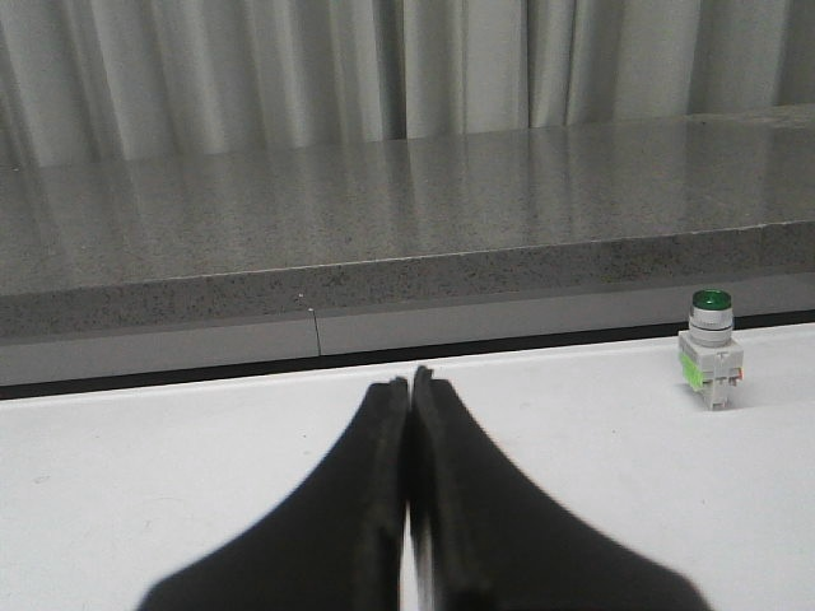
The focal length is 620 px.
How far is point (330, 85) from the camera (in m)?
1.06
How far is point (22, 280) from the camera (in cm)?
52.7
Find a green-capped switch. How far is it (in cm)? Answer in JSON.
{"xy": [709, 369], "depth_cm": 43.2}
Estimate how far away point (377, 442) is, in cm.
9.6
